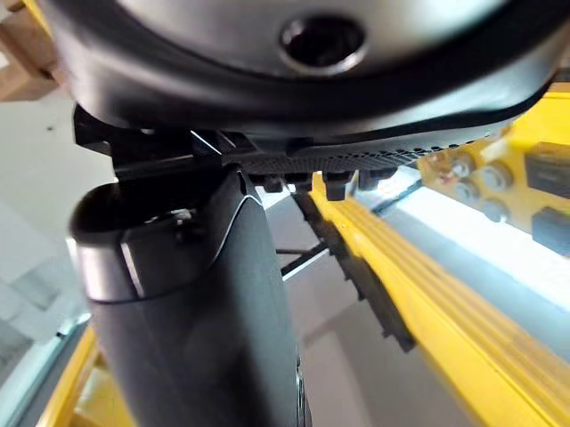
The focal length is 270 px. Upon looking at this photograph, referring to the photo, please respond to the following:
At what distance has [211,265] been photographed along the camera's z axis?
0.189 ft

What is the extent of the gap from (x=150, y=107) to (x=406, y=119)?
0.183ft

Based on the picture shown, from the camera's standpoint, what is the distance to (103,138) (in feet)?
0.226

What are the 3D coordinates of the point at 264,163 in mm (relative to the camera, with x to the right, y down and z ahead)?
(-9, -18, 88)

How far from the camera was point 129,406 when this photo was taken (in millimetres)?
73

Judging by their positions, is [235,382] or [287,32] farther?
[235,382]

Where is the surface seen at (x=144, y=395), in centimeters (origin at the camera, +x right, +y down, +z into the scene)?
(-3.6, 4.3, 6.5)

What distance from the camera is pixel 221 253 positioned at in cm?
6.0

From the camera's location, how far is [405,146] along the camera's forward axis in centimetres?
7.7

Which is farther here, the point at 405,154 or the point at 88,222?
the point at 405,154

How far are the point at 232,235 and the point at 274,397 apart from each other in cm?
5.2

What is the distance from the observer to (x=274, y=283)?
0.097 m

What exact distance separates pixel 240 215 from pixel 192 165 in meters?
0.018

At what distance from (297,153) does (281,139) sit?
1.0 cm

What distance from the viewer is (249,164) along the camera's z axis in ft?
0.288

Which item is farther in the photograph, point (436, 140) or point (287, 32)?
point (436, 140)

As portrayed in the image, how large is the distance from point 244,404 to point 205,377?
15mm

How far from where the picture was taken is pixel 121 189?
0.067m

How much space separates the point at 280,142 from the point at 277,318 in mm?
58

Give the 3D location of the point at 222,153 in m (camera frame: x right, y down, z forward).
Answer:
(-0.019, -0.018, 0.076)

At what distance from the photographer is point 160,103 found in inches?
2.11
